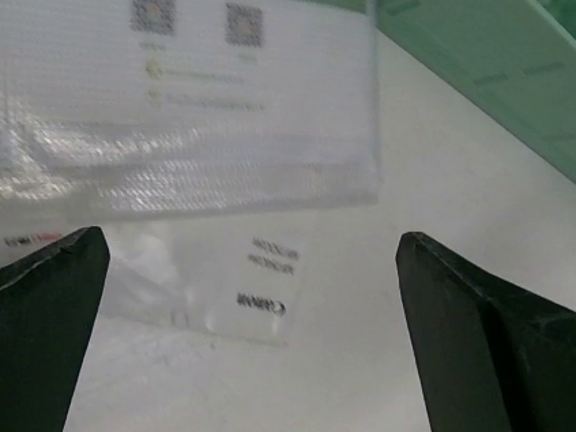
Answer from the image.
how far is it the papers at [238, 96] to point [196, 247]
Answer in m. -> About 0.073 m
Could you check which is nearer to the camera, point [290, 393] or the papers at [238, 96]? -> The papers at [238, 96]
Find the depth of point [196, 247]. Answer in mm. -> About 246 mm
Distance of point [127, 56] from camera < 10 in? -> Yep
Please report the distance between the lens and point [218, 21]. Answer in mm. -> About 242 mm
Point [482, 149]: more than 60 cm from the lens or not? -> Nope
